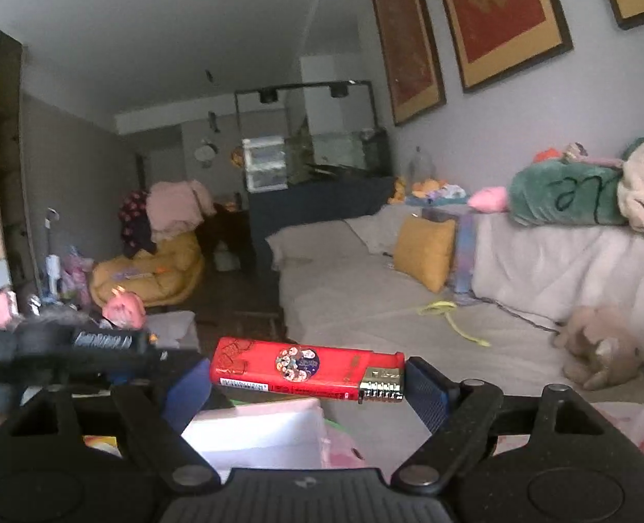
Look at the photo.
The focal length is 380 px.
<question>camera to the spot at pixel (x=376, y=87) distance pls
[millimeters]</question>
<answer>Roughly 2605 mm from the viewpoint.</answer>
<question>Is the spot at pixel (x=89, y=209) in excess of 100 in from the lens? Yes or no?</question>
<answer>Yes</answer>
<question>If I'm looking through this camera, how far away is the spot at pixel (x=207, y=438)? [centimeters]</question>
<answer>It's about 42.4 cm away.</answer>
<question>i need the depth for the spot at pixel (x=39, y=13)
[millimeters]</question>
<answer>I'd estimate 1897 mm.</answer>
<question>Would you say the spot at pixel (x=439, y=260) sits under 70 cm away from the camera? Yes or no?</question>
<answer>No</answer>
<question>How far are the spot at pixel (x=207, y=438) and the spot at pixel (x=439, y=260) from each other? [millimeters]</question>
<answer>About 1105 mm, straight-line.</answer>
